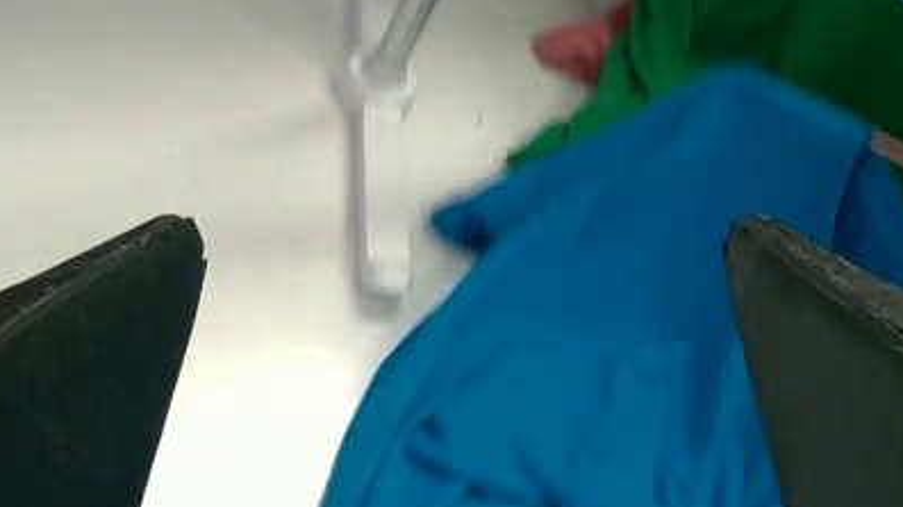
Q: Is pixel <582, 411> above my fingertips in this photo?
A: no
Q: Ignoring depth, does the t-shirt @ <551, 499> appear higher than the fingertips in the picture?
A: no
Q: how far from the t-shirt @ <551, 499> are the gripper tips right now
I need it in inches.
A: 15.5 in
